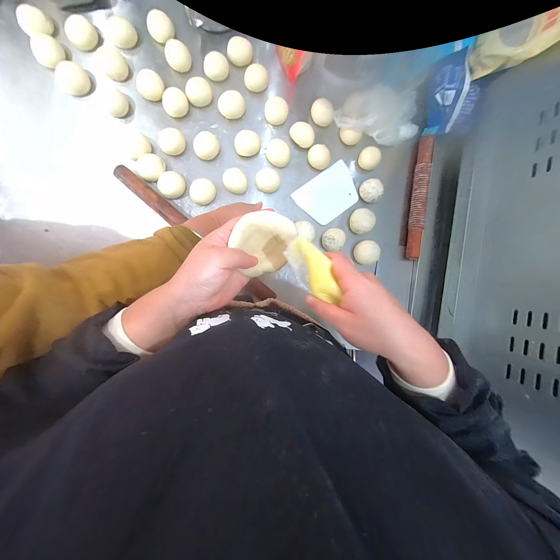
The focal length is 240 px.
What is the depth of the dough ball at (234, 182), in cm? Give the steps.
Opposite edges: (235, 167), (235, 194)
Actual size ≈ 5.9 cm
Size in the image = 194 - 167 = 27 px
Distance from the camera = focal length * actual size / size in the image = 240 * 5.9 / 27 = 52.4 cm
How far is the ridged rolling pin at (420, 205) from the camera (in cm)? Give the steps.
Opposite edges: (426, 135), (411, 260)
Actual size ≈ 30.2 cm
Size in the image = sqrt((426 - 411)^2 + (260 - 135)^2) = 126 px
Distance from the camera = focal length * actual size / size in the image = 240 * 30.2 / 126 = 57.5 cm
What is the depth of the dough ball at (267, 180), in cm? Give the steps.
Opposite edges: (267, 167), (267, 193)
Actual size ≈ 5.8 cm
Size in the image = 193 - 167 = 26 px
Distance from the camera = focal length * actual size / size in the image = 240 * 5.8 / 26 = 53.5 cm
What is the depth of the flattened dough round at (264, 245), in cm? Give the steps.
Opposite edges: (229, 237), (297, 237)
Actual size ≈ 8.2 cm
Size in the image = 297 - 229 = 68 px
Distance from the camera = focal length * actual size / size in the image = 240 * 8.2 / 68 = 28.9 cm
